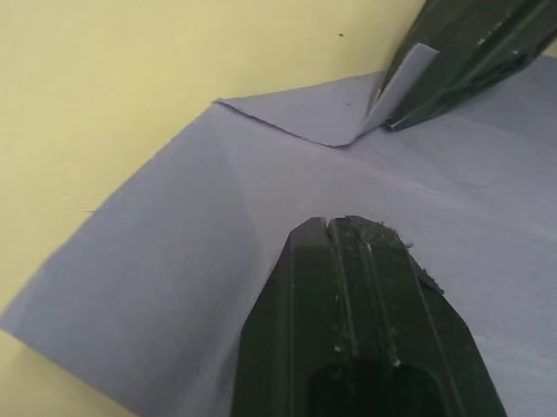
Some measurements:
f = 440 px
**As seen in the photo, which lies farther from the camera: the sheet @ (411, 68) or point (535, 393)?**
The sheet @ (411, 68) sits farther back.

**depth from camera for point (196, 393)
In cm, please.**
Estimated at 7.7 cm.

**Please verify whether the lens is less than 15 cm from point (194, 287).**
yep

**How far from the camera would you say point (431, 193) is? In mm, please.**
About 107 mm.

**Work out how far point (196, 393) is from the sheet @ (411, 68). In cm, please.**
approx 8.8 cm

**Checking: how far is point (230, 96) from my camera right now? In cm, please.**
The depth is 12.4 cm.

